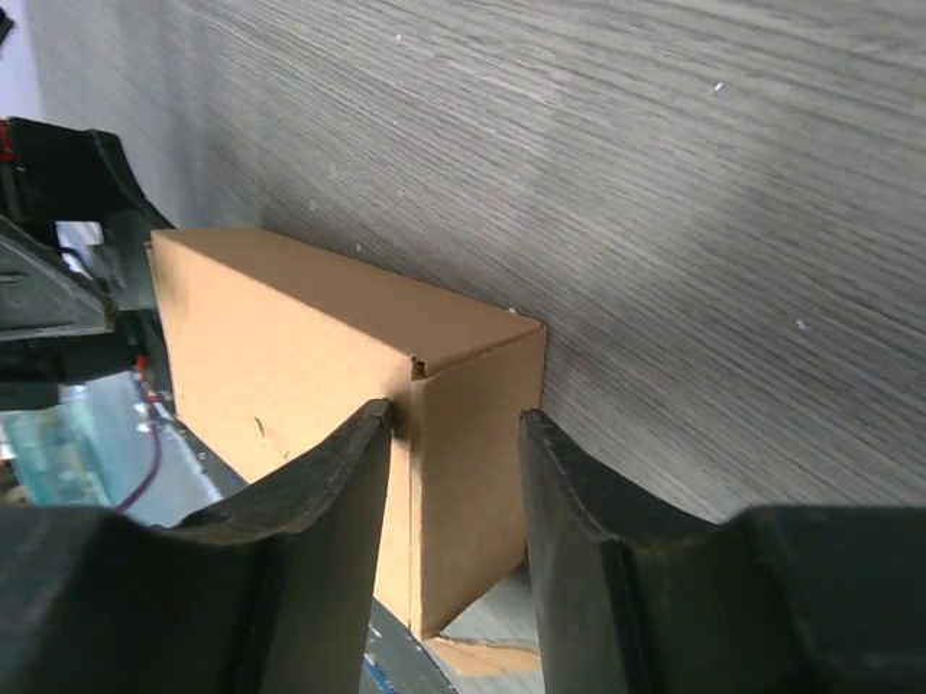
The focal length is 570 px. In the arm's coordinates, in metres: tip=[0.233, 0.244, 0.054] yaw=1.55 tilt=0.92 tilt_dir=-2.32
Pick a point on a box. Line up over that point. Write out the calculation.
Box: pixel (287, 331)
Going straight down, the gripper lands at: (454, 414)
Offset right in the picture ≈ -0.061 m
Offset up in the picture ≈ 0.013 m
Picture right, in the arm's axes = (cos(yaw), sin(yaw)) = (cos(1.55), sin(1.55)) = (0.021, 1.000)
Picture up, in the arm's axes = (-sin(yaw), cos(yaw)) = (-1.000, 0.021)
Move = offset right * picture right + offset up * picture up = -0.061 * (0.021, 1.000) + 0.013 * (-1.000, 0.021) = (-0.014, -0.061) m
Goal = tip + move = (0.233, 0.244) + (-0.014, -0.061) = (0.219, 0.183) m
Distance to move = sqrt((-0.014)^2 + (-0.061)^2) = 0.063 m
Already lined up (within 0.02 m)? 0.063 >= 0.02, so no
